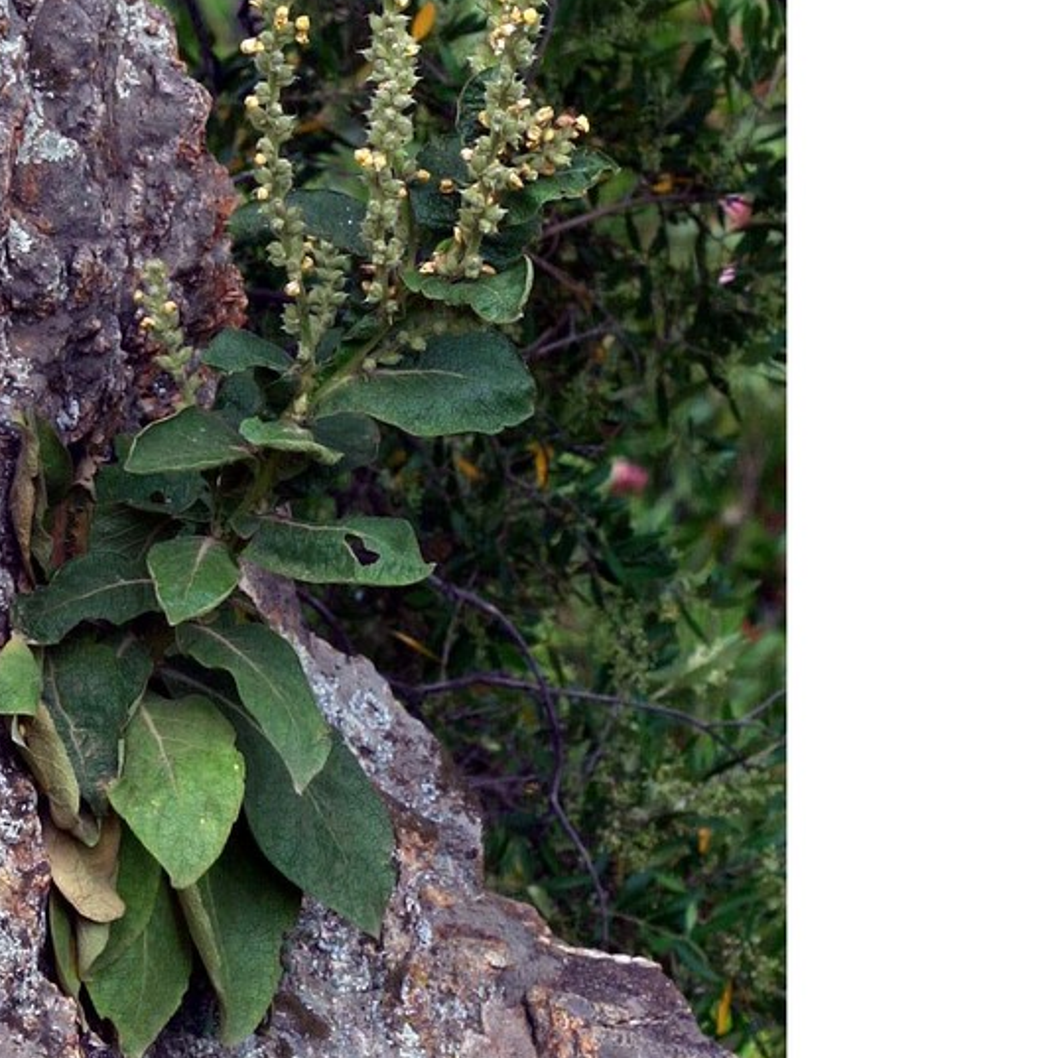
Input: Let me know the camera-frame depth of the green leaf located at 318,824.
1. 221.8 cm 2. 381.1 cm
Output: 1. 221.8 cm
